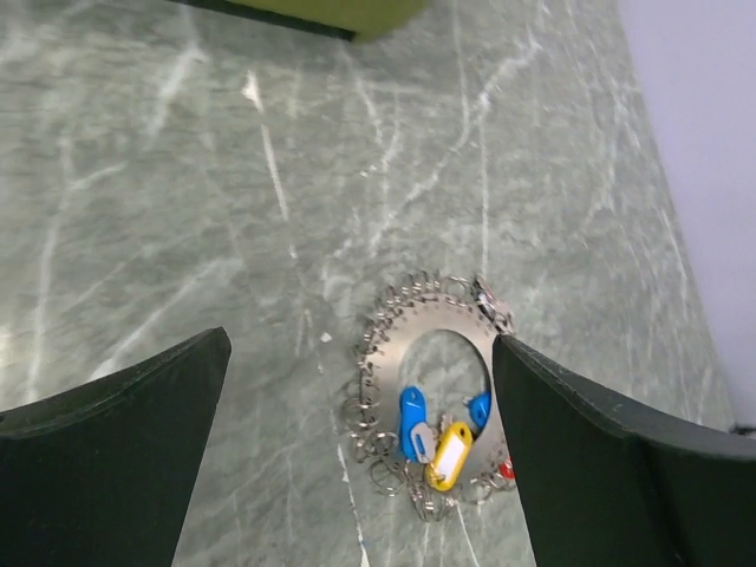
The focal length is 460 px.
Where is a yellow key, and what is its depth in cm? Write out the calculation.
Position in the image: (442, 473)
Endpoints: (434, 488), (466, 424)
Apparent span = sqrt((466 - 434)^2 + (488 - 424)^2) = 72 px
True span ≈ 5.1 cm
Distance from the camera = focal length * true span / apparent span = 460 * 5.1 / 72 = 32.6 cm
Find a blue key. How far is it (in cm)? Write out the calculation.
Position in the image: (478, 406)
Endpoints: (479, 395), (479, 429)
Apparent span = 429 - 395 = 34 px
True span ≈ 2.5 cm
Distance from the camera = focal length * true span / apparent span = 460 * 2.5 / 34 = 33.8 cm
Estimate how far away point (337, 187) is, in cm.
31.5
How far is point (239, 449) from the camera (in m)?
0.245
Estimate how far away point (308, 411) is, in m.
0.272
